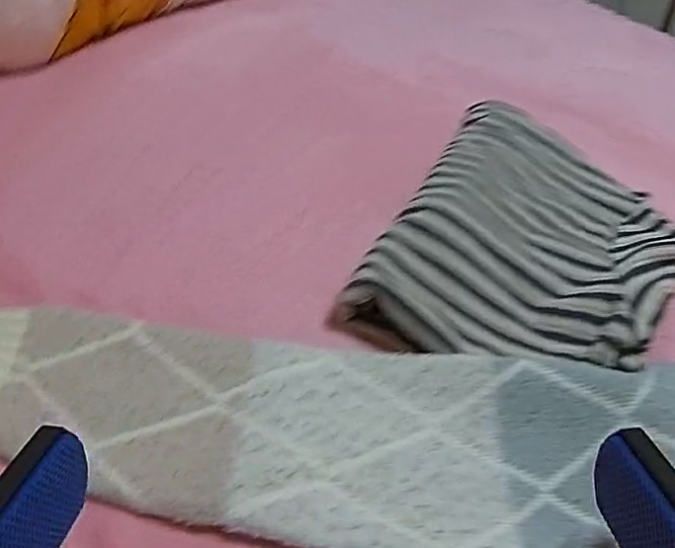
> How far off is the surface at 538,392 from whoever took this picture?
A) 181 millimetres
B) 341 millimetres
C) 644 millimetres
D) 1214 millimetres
B)
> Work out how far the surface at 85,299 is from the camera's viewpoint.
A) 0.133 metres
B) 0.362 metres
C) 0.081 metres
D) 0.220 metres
B)
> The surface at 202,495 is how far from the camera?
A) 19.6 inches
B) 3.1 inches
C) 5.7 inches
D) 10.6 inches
D)
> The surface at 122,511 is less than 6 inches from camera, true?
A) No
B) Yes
A)
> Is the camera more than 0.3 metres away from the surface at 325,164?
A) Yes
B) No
A)
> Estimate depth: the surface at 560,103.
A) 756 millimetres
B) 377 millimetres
A)
